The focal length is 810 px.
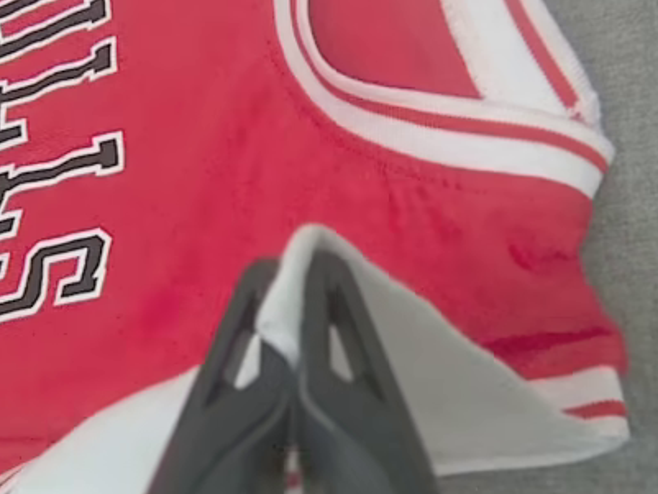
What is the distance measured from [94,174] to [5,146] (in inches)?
1.68

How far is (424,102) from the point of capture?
0.194m

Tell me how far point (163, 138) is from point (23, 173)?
0.057 m

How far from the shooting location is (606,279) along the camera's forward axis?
18.2 cm

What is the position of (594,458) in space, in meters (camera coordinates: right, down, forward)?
(0.057, 0.046, 0.181)

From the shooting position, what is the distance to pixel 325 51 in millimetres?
212

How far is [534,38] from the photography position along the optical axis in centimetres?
18.9

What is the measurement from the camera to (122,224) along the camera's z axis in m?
0.238

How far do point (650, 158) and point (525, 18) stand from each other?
0.043 m

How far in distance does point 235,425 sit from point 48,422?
7.22 inches

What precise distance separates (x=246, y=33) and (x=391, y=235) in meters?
0.074

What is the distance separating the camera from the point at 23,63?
26.8 cm

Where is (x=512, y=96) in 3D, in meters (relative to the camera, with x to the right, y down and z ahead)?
(0.042, -0.035, 0.187)

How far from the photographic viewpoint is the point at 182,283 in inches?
8.87

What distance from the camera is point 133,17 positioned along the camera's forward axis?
24.8 cm

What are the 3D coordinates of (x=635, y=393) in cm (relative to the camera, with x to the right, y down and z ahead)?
(6.5, 3.1, 17.9)

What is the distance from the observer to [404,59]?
204 mm

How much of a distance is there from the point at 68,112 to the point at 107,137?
0.066ft
